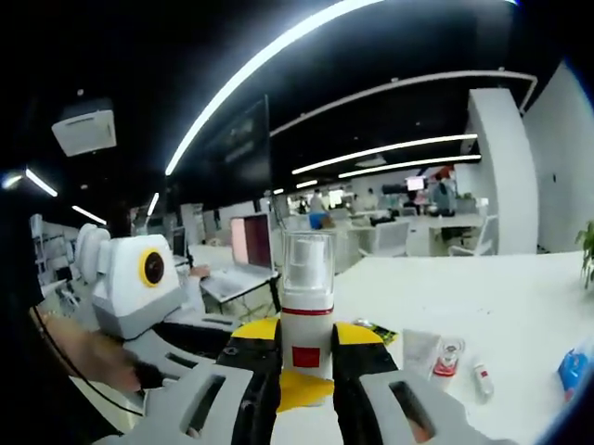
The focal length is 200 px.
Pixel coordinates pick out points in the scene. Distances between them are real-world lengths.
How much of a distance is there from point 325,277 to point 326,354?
0.047 m

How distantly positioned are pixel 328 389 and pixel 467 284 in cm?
80.6

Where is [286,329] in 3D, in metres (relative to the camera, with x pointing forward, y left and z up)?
(0.095, 0.012, -0.053)

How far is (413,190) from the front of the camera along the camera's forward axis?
4614mm

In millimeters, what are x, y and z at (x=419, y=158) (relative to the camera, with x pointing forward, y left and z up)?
(4572, -3088, 2029)

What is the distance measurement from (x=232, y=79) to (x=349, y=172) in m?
4.260

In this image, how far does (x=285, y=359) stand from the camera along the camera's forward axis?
95 mm

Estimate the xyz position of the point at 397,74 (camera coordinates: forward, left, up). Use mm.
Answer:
(1873, -1235, 2181)

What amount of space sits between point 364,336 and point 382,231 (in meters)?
1.845

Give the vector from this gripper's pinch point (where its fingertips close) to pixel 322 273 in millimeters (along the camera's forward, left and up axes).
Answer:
(-32, 5, 34)

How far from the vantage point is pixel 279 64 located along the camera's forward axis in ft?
5.619

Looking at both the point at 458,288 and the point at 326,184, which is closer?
the point at 458,288

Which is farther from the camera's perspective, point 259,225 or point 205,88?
point 205,88

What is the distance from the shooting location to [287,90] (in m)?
2.282

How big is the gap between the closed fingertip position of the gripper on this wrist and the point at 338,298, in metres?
0.677

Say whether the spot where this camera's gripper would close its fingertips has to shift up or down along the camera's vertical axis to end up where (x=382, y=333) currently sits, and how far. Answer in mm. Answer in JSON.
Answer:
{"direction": "down", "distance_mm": 233}

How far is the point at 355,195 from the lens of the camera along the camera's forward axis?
532.0 centimetres

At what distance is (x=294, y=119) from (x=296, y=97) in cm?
61.1

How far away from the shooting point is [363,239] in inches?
107.91

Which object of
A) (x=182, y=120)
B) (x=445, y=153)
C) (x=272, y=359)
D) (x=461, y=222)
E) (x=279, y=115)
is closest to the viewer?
(x=272, y=359)

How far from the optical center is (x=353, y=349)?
0.074 meters

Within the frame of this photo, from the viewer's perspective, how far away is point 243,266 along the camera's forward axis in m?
0.881

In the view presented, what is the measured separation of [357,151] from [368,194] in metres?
1.232

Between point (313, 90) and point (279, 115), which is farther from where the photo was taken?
point (279, 115)

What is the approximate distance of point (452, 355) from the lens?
17.3 cm

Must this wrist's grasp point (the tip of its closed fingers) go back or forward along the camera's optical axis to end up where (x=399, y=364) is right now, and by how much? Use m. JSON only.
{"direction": "forward", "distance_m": 0.209}

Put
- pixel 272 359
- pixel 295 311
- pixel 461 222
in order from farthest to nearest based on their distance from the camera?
pixel 461 222
pixel 295 311
pixel 272 359
